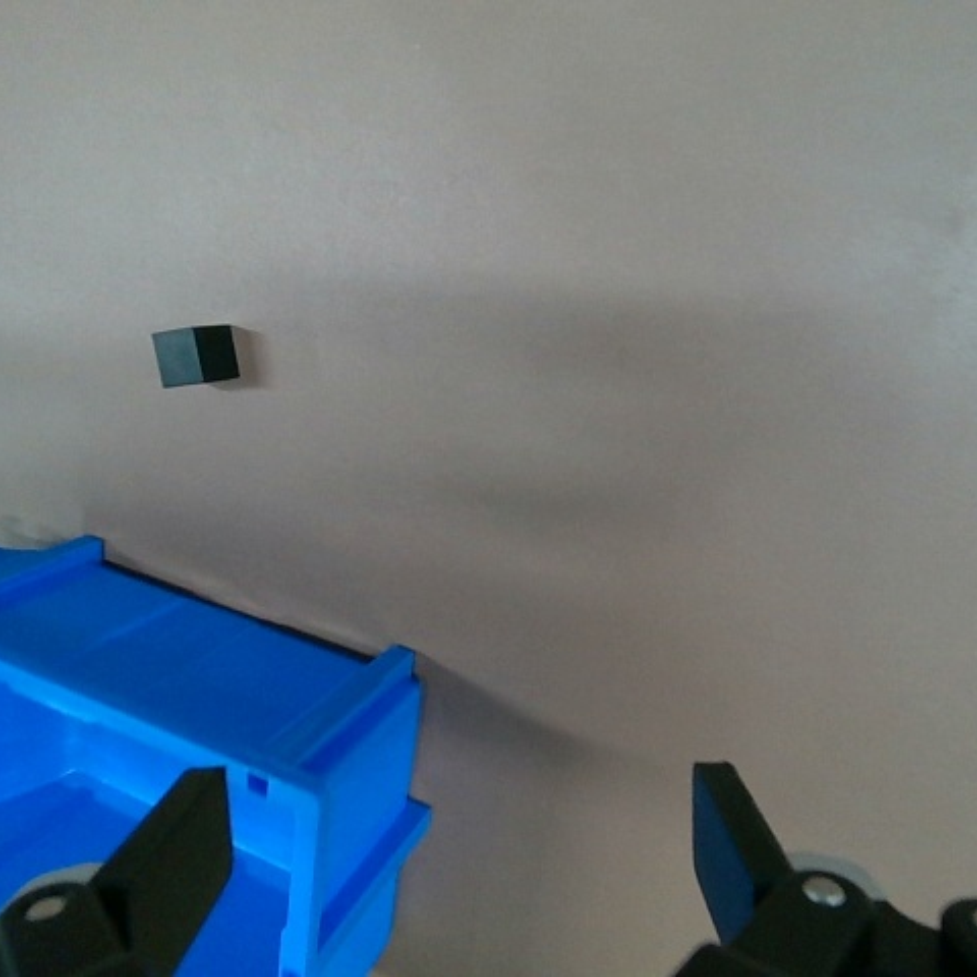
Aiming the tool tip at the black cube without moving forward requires 0.179m left and 0.106m up.
